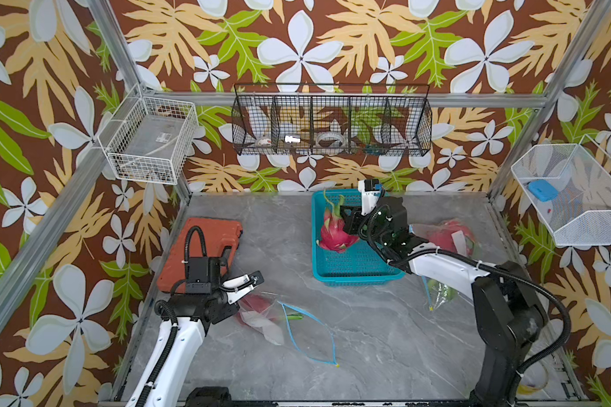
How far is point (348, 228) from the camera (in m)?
0.809
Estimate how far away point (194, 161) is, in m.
1.143
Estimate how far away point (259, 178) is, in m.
1.218
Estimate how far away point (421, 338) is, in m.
0.889
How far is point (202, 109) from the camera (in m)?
0.993
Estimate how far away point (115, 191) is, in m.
0.849
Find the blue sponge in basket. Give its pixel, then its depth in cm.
(541, 188), 87.5 cm
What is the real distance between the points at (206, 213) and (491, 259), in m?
1.002
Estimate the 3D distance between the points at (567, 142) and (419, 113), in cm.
40.9
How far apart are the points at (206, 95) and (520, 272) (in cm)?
91.3
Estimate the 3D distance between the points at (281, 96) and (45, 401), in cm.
88.1
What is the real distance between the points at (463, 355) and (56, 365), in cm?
94.3
